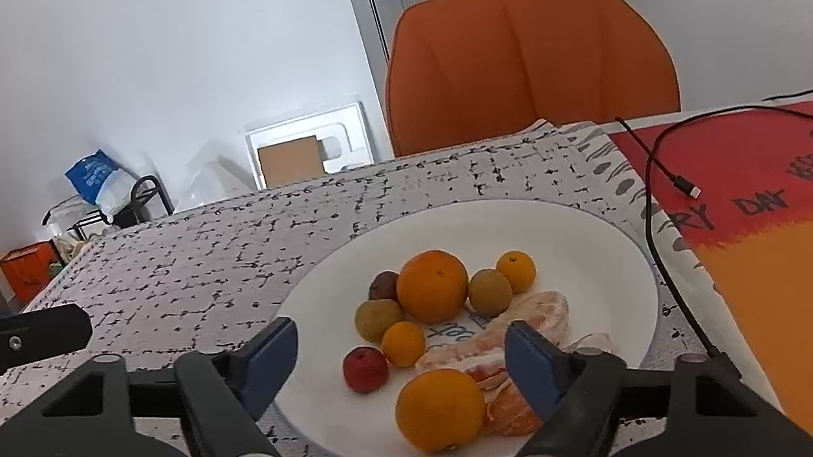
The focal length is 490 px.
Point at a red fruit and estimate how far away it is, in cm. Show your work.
Pixel: (365, 367)
Edge pixels: (344, 379), (385, 359)
Apparent size = √((385 − 344)² + (379 − 359)²) = 46 px
Physical size ≈ 2.4 cm
Depth = focal length × physical size / apparent size = 490 × 2.4 / 46 = 25.6 cm
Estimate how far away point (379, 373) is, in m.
0.240
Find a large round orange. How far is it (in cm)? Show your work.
Pixel: (433, 280)
Edge pixels: (414, 317), (452, 255)
Apparent size = √((452 − 414)² + (317 − 255)²) = 73 px
Physical size ≈ 4.0 cm
Depth = focal length × physical size / apparent size = 490 × 4.0 / 73 = 26.8 cm
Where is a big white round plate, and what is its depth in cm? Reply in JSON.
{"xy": [584, 259], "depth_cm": 26.3}
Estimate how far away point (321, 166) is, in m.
1.782
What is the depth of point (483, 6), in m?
0.742
